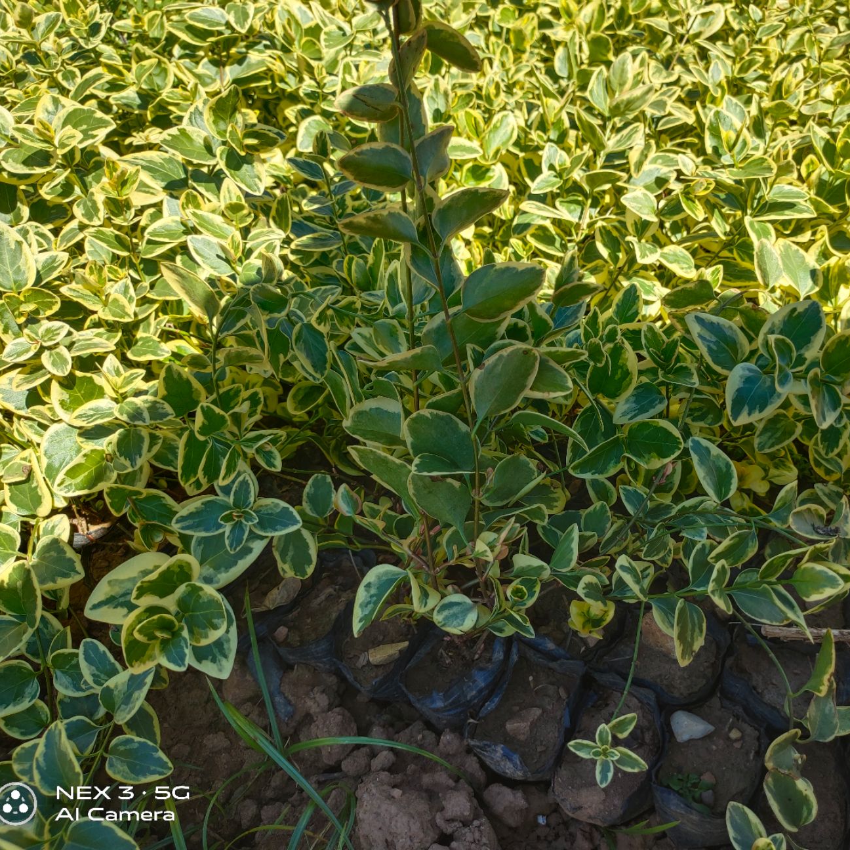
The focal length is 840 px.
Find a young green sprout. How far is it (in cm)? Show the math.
Pixel: (609, 750)
Edge pixels: (595, 781), (637, 716)
Size in the image = sqrt((637 - 595)**2 + (781 - 716)**2) = 77 px
Physical size ~ 5.2 cm
Depth = focal length * physical size / size in the image = 840 * 5.2 / 77 = 56.7 cm
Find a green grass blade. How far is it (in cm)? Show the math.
Pixel: (379, 742)
Edge pixels: (290, 745), (469, 776)
Size in the image = sqrt((469 - 290)**2 + (776 - 745)**2) = 182 px
Physical size ~ 13.0 cm
Depth = focal length * physical size / size in the image = 840 * 13.0 / 182 = 60.0 cm
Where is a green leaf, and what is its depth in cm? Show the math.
Pixel: (121, 588)
Edge pixels: (92, 619), (155, 552)
Size in the image = sqrt((155 - 92)**2 + (619 - 552)**2) = 92 px
Physical size ~ 5.9 cm
Depth = focal length * physical size / size in the image = 840 * 5.9 / 92 = 53.9 cm
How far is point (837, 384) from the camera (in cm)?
57.4
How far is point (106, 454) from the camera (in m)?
0.63
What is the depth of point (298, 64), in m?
0.87
